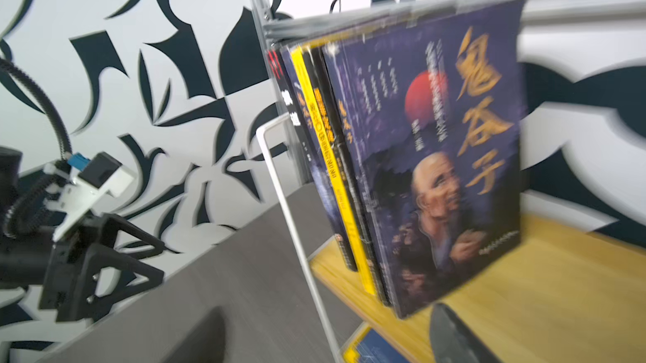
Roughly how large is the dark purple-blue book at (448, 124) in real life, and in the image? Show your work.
Actual span ≈ 20.9 cm
Endpoints: (421, 19), (486, 266)
Span in the image = √((486 - 421)² + (266 - 19)²) = 255 px
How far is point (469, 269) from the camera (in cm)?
25.0
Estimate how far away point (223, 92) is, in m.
0.656
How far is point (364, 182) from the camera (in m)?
0.198
